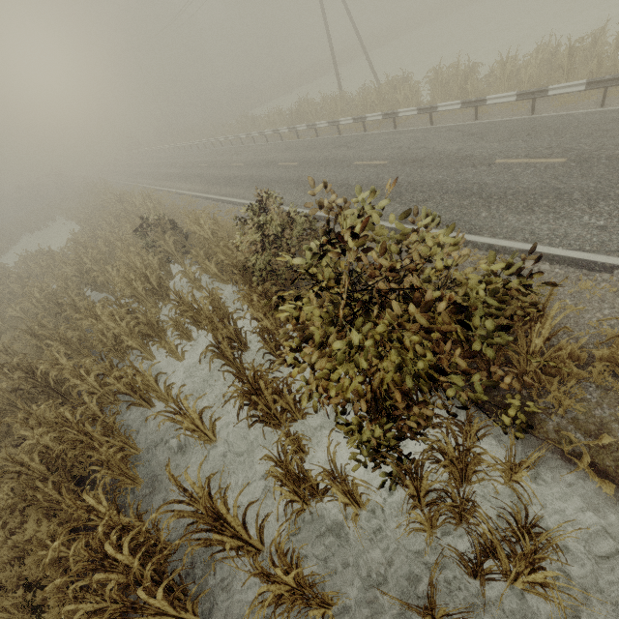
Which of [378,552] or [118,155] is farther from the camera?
[118,155]

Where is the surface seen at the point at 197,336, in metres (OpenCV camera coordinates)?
(-3.42, 0.81, 9.47)

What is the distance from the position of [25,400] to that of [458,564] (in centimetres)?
1075

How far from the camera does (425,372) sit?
280 centimetres

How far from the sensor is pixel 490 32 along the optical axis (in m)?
27.5

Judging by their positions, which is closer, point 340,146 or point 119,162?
point 340,146

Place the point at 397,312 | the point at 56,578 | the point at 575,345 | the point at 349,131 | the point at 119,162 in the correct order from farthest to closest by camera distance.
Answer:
the point at 119,162
the point at 349,131
the point at 56,578
the point at 575,345
the point at 397,312

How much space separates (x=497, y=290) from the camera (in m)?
3.08

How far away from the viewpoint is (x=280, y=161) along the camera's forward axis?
1798 cm

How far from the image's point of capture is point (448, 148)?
11.3m

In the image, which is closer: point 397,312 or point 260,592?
point 397,312

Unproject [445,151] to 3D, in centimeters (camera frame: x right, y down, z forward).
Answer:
(492, -572, 1120)

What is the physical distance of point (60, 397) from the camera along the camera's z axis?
27.8ft

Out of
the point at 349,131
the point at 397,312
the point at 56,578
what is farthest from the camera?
the point at 349,131

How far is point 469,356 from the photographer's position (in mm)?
3102

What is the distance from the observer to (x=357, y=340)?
3100mm

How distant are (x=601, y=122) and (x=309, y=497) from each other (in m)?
12.7

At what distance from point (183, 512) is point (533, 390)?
17.9 ft

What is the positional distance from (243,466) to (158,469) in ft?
6.55

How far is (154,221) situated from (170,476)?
1173 centimetres
